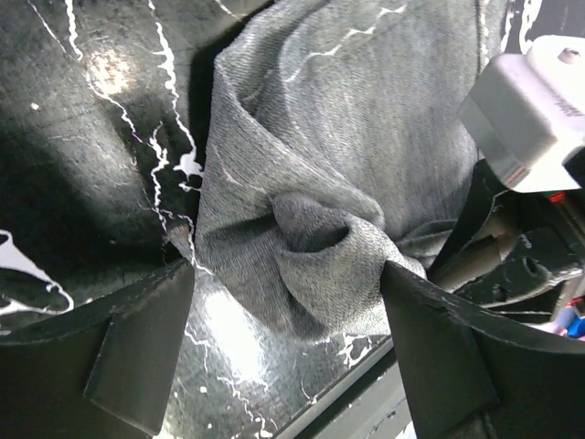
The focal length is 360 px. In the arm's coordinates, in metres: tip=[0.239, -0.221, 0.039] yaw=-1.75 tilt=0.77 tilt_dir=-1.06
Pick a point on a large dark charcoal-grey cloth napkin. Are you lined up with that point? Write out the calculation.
Large dark charcoal-grey cloth napkin: pixel (342, 157)
Spot straight below the gripper: (289, 269)
Gap right in the picture: about 0.050 m
Gap up in the picture: about 0.037 m
Picture right, in the arm's axes = (cos(yaw), sin(yaw)) = (cos(-1.75), sin(-1.75)) = (-0.178, -0.984)
Picture up, in the arm's axes = (-sin(yaw), cos(yaw)) = (0.984, -0.178)
Move = gap right * picture right + gap up * picture up = 0.050 * (-0.178, -0.984) + 0.037 * (0.984, -0.178) = (0.028, -0.056) m
New position = tip + move = (0.239, -0.221) + (0.028, -0.056) = (0.267, -0.277) m
Distance to move = sqrt(0.028^2 + (-0.056)^2) = 0.063 m
Lined up (within 0.02 m)? 0.063 >= 0.02, so no
